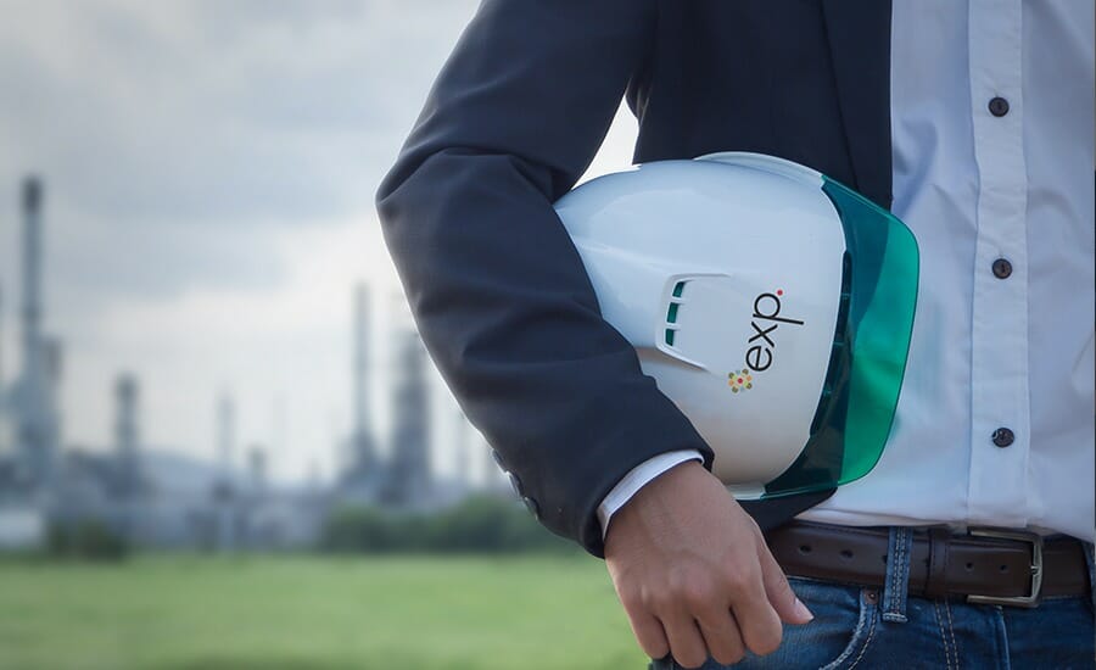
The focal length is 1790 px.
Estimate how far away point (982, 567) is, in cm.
114.4
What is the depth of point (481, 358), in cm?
102.2
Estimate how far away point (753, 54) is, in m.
1.177
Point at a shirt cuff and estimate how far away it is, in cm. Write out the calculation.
Pixel: (641, 481)
Opposite edges: (598, 514), (695, 450)
Size in pixels = √((695 − 598)² + (514 − 450)²) = 116 px
Real size ≈ 6.4 cm
Depth = focal length × real size ÷ size in pixels = 1790 × 6.4 ÷ 116 = 98.8 cm
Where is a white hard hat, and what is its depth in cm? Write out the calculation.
Pixel: (758, 310)
Opposite edges: (628, 171), (882, 448)
Size in pixels = √((882 − 628)² + (448 − 171)²) = 376 px
Real size ≈ 23.7 cm
Depth = focal length × real size ÷ size in pixels = 1790 × 23.7 ÷ 376 = 112.8 cm
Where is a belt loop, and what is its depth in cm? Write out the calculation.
Pixel: (896, 574)
Opposite edges: (893, 621), (900, 526)
Size in pixels = √((900 − 893)² + (621 − 526)²) = 95 px
Real size ≈ 6.0 cm
Depth = focal length × real size ÷ size in pixels = 1790 × 6.0 ÷ 95 = 113.1 cm
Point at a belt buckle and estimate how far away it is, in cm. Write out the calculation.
Pixel: (1034, 569)
Opposite edges: (1015, 531), (1016, 606)
Size in pixels = √((1016 − 1015)² + (606 − 531)²) = 75 px
Real size ≈ 4.8 cm
Depth = focal length × real size ÷ size in pixels = 1790 × 4.8 ÷ 75 = 114.6 cm
